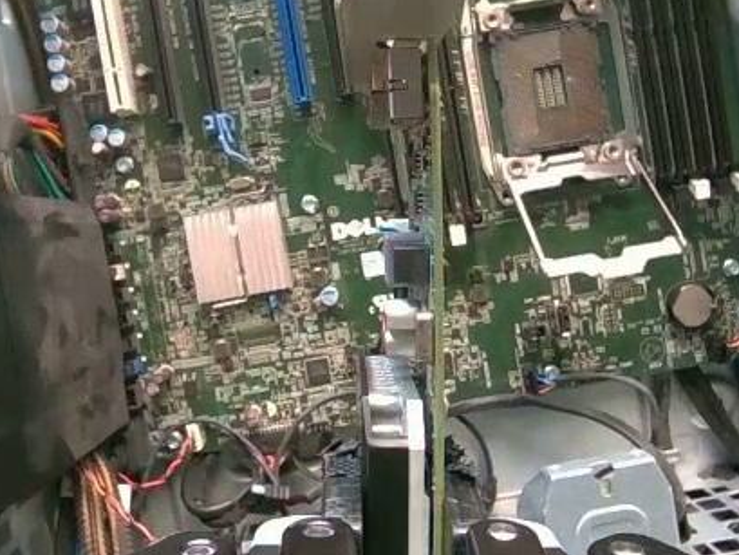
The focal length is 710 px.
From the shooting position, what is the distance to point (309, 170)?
1.098ft

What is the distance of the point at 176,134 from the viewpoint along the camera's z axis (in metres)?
0.332

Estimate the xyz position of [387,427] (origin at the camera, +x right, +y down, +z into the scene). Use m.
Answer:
(0.003, 0.027, 0.128)

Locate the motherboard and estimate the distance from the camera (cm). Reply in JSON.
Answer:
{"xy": [241, 143], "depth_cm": 33.3}

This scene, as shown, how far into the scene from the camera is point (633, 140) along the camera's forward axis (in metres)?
0.337

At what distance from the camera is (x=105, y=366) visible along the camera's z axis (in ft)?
0.960

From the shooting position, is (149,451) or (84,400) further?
(149,451)

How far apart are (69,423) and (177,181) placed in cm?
12.7

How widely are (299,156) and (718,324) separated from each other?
0.218 metres

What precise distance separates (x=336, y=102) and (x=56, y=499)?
209mm

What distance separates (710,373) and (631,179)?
10.9 cm

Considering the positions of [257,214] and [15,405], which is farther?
[257,214]

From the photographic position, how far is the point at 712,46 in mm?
335

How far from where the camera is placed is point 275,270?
0.331 m

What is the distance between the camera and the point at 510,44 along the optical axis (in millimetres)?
332

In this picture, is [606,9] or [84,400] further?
[606,9]

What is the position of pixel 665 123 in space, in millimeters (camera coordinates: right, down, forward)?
(141, -73, 337)

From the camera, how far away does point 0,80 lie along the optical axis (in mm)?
296
